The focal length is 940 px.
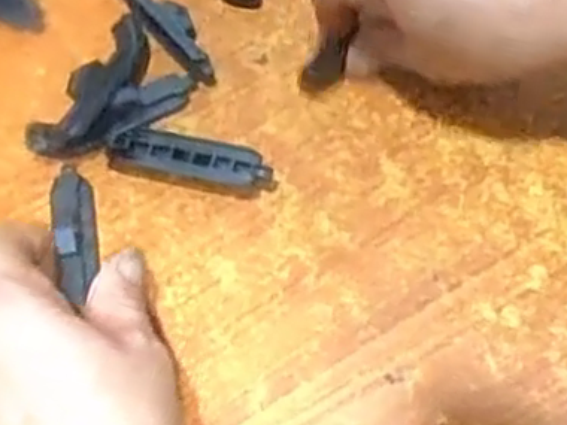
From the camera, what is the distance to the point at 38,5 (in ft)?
1.555

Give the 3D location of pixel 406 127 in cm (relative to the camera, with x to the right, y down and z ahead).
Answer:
(5.5, -3.8, 42.0)

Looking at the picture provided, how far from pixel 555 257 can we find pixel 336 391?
0.354ft

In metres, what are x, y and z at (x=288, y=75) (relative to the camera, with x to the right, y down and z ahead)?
(0.003, -0.063, 0.438)

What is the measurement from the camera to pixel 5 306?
0.319 m

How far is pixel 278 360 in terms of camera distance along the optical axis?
0.385m

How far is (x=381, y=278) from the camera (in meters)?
0.392

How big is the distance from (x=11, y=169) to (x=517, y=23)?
0.236 metres

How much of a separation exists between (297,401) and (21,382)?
0.376 feet

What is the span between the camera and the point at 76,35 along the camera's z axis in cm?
46.7

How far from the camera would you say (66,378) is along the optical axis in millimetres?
312

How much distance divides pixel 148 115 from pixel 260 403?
0.142 m

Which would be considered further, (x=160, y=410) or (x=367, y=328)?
(x=367, y=328)

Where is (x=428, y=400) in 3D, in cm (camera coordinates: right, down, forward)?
(5.8, 7.5, 36.5)

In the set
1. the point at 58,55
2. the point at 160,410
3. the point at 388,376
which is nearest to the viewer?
the point at 160,410

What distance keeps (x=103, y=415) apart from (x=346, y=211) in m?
0.146

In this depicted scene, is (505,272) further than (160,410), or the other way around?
(505,272)

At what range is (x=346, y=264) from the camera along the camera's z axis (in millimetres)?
397

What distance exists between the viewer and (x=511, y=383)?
363 millimetres

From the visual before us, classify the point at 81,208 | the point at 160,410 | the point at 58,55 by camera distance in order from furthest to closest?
the point at 58,55, the point at 81,208, the point at 160,410

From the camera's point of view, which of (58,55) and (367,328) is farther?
(58,55)

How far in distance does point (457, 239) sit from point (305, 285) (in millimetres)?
68

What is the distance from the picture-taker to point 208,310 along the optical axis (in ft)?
1.308
